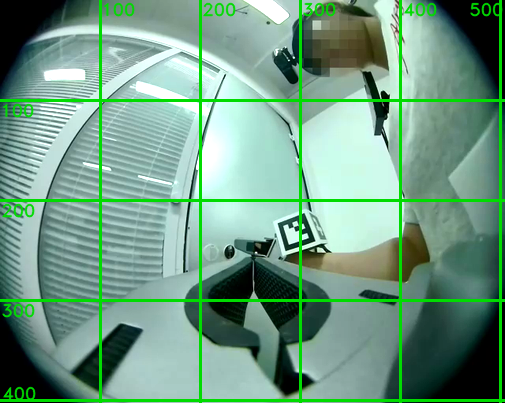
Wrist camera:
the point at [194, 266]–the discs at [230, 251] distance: 13.1cm.
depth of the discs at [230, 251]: 39.5cm.
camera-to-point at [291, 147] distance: 100.8cm.
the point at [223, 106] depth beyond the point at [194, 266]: 25.8cm.
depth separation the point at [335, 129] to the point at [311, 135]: 22.8cm.
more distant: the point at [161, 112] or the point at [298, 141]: The point at [298, 141].
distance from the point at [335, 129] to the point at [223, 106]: 114.6cm.
